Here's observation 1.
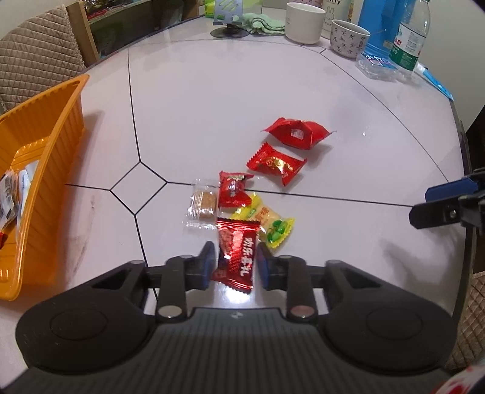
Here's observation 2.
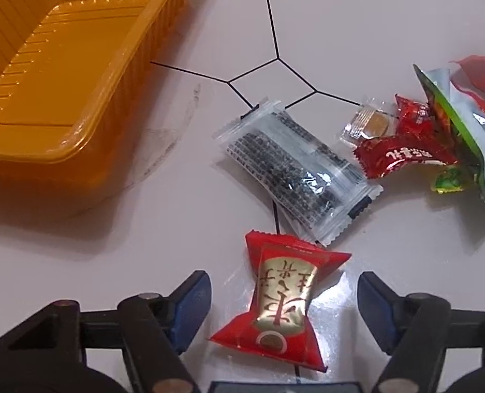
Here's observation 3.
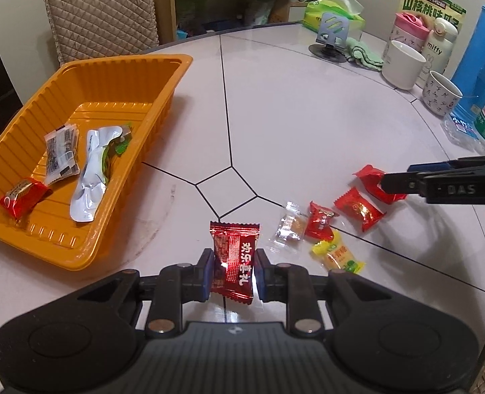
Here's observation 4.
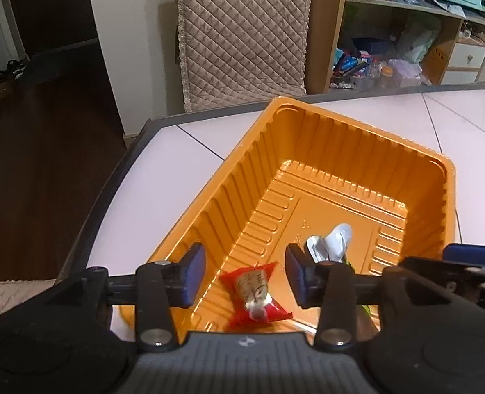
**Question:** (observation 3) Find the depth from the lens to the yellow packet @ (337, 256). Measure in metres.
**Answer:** around 0.201 m

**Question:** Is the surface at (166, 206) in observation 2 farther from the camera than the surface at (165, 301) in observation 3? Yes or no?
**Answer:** yes

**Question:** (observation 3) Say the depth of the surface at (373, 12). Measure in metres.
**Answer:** around 0.859 m

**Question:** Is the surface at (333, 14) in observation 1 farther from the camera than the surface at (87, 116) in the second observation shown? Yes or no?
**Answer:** yes

